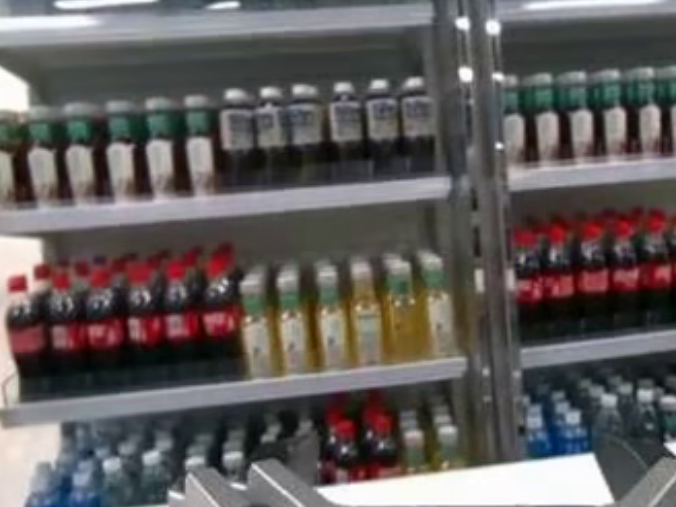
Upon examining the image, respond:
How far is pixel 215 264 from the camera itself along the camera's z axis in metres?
1.385

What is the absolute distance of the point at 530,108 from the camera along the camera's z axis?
1.358 m

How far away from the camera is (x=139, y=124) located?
1.342 meters

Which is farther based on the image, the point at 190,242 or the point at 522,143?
the point at 190,242

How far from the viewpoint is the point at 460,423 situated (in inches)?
53.67

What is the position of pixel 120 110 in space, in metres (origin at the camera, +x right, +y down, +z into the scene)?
(-0.403, -0.267, 1.343)

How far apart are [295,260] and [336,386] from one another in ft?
1.335

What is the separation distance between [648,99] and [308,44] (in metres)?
0.716

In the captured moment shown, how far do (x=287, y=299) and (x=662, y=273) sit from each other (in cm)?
77.0

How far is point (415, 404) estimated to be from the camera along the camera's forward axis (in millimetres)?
1532

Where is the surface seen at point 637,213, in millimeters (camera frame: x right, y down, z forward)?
(728, -98, 1582)

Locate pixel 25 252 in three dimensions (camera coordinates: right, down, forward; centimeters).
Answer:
(-82.3, 0.0, 191.3)

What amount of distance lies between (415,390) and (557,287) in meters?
0.411

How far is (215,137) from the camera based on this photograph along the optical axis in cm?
135.3

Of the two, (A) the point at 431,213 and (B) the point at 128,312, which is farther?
(A) the point at 431,213

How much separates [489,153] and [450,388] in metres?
0.591

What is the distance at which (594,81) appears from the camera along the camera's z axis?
136.4 centimetres

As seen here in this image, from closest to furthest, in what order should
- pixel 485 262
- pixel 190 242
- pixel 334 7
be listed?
pixel 485 262
pixel 334 7
pixel 190 242

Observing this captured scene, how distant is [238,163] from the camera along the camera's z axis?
53.02 inches

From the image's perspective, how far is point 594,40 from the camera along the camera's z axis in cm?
156.3

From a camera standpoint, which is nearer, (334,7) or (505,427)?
(505,427)

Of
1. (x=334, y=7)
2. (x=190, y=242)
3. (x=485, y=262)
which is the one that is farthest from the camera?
(x=190, y=242)

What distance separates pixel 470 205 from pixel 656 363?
0.717 meters
